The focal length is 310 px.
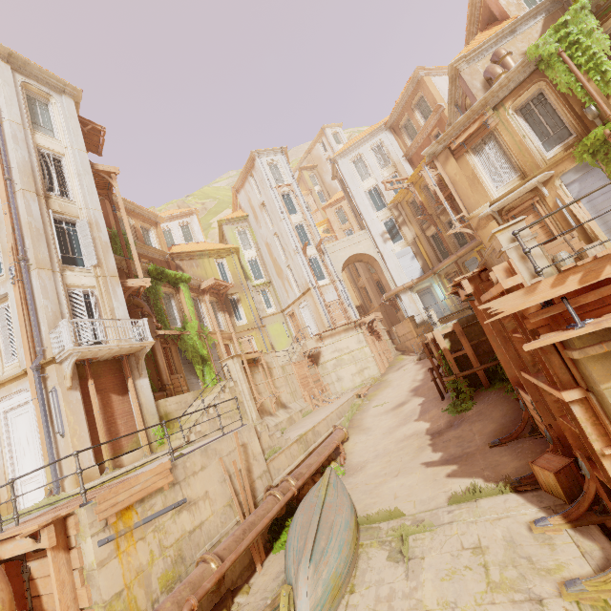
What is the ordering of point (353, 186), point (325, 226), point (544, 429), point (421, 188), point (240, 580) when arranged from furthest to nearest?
point (325, 226)
point (353, 186)
point (421, 188)
point (240, 580)
point (544, 429)

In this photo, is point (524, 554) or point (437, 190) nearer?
point (524, 554)

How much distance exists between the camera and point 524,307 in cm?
422

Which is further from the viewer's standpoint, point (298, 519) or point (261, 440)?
point (261, 440)

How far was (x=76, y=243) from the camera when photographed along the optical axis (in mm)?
14594

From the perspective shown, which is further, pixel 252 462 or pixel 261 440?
pixel 261 440

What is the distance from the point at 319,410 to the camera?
19172mm

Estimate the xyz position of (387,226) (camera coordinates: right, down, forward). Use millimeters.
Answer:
(8295, -8004, 31047)

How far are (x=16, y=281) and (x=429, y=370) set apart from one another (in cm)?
1747

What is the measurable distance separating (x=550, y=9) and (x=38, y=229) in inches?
1057

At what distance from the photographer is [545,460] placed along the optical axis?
6.38 metres

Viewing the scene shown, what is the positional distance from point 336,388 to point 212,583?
18.7 meters

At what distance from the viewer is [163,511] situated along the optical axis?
21.8ft

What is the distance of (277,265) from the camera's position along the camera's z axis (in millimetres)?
32562

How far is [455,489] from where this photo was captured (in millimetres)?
7785

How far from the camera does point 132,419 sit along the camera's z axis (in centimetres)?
1285

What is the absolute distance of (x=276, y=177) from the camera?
3269 centimetres

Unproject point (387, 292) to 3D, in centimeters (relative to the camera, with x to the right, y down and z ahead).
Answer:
(871, -138, 3259)

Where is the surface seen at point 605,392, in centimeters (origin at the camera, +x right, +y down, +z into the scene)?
(409, 119, 416)

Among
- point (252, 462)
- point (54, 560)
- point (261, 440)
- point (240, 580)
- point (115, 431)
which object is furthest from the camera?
point (115, 431)

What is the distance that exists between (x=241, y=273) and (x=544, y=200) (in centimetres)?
2340

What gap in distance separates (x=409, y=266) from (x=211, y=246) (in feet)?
63.2

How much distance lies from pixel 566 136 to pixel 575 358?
558 inches
